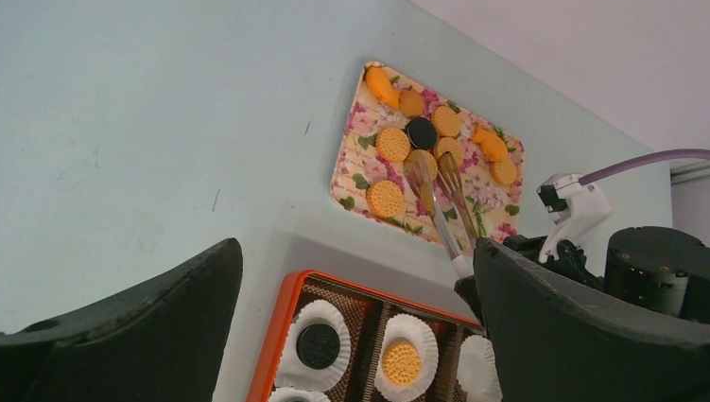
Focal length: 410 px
Prompt: What's the distance to the spot at pixel (337, 61) from the camera position? (in cm) Just the number.
Response: 53.3

Prompt: What's the distance to the white fitting located at (575, 204) from the camera position? (in cm) Just the number.
Response: 33.1

Prompt: What's the distance to the spot at pixel (260, 26) from the camera position? (in cm) Just the number.
Response: 49.4

Prompt: What's the distance to the spot at pixel (187, 247) from the camera position? (in cm) Just the number.
Response: 40.9

Prompt: What's the distance to the spot at pixel (384, 352) from the camera position? (in cm) Just the number.
Response: 47.1

